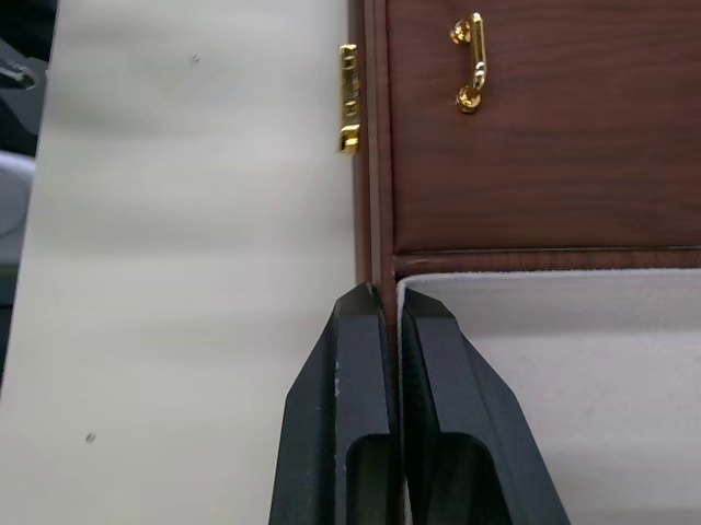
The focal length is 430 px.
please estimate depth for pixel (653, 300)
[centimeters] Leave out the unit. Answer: 9.3
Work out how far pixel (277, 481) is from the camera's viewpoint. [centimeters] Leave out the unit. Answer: 5.6
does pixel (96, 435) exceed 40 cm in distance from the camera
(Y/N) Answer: N
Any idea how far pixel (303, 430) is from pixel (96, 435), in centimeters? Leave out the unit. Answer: 14.2
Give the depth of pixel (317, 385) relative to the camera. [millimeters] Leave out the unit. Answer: 67
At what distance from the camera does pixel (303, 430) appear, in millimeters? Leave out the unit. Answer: 61
